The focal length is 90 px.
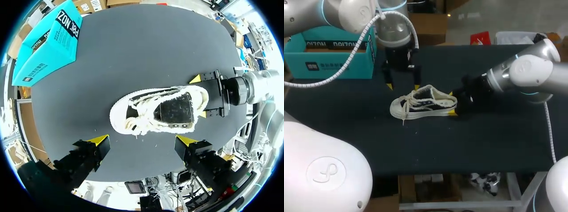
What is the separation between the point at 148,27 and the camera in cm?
23.2

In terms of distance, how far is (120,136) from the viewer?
0.809ft

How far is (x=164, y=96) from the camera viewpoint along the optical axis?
0.534 feet

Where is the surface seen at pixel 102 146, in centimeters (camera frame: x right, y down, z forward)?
(-4.3, 4.4, 8.5)

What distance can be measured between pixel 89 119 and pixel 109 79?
0.127 metres

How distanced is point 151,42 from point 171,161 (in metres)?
0.395

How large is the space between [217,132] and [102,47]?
52.0 cm

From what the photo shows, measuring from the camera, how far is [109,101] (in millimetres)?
238

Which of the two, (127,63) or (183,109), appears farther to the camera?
(127,63)

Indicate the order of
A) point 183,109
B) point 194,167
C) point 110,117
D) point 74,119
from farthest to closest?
point 74,119 > point 110,117 > point 183,109 > point 194,167

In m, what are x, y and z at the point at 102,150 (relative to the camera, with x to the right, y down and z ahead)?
(-0.043, 0.050, 0.084)

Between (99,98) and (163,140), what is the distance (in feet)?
0.713

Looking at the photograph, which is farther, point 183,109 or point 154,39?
point 154,39

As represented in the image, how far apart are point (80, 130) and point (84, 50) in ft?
0.826

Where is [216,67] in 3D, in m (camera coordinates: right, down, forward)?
(0.289, -0.142, 0.263)

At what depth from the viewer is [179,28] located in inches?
9.45

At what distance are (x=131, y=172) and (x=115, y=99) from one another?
257 millimetres

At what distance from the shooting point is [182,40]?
0.801 feet

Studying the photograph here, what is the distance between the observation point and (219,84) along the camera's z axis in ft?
0.646

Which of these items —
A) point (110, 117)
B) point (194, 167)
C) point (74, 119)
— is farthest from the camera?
point (74, 119)

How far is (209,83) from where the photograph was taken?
0.858 feet

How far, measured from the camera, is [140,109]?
0.172 meters
